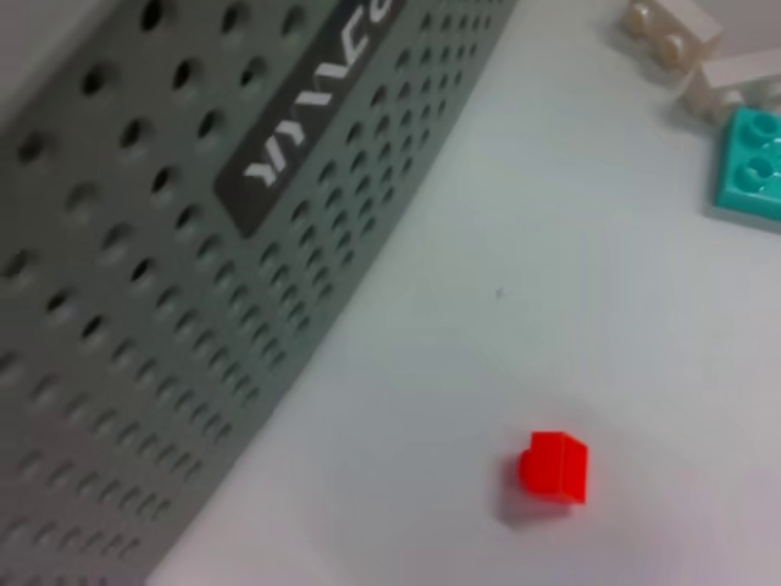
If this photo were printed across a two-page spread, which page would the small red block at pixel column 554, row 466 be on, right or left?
right

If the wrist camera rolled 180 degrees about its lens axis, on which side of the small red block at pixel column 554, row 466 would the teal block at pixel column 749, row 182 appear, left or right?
left

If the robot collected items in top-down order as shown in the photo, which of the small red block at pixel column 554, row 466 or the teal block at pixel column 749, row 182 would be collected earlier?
the teal block

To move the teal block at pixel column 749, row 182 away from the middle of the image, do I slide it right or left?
right

